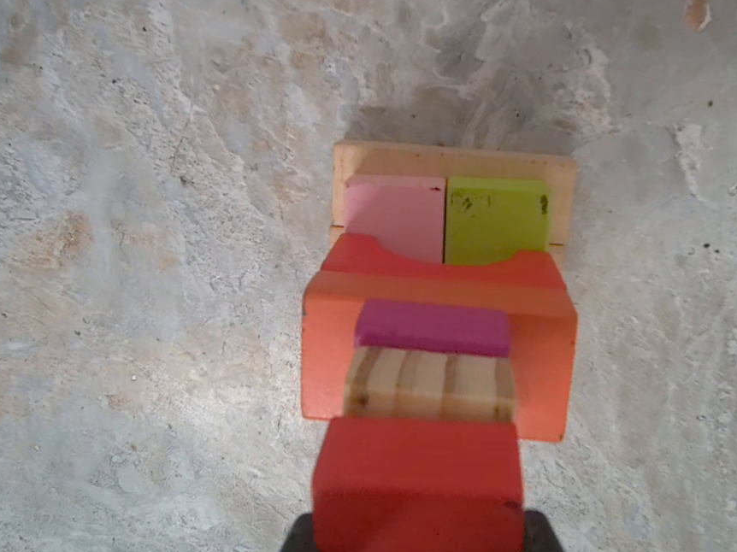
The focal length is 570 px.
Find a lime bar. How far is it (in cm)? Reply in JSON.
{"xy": [495, 220], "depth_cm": 16.5}
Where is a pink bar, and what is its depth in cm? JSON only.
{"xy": [393, 220], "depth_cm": 16.6}
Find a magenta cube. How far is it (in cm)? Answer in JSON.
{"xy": [432, 330], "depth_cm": 11.3}
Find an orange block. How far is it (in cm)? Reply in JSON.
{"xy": [326, 359], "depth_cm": 12.7}
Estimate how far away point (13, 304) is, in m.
0.214
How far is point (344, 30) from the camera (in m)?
0.184
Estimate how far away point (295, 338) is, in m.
0.210
